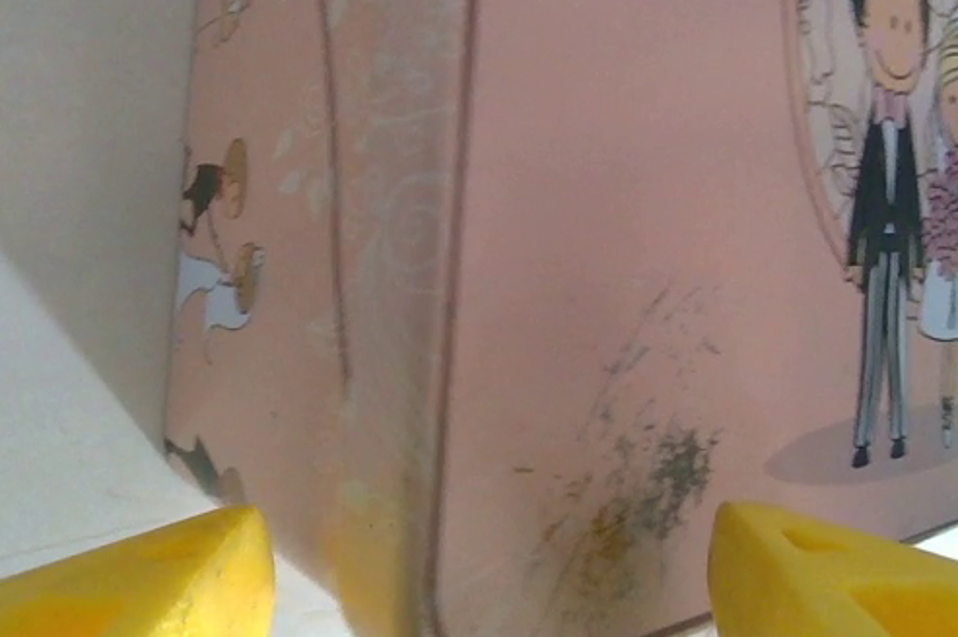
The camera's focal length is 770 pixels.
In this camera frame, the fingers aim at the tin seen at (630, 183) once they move up.
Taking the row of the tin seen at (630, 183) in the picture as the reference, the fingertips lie below it.
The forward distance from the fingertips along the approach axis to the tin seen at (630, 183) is 0.6 inches.
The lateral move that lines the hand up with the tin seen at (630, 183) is 0.6 inches right.
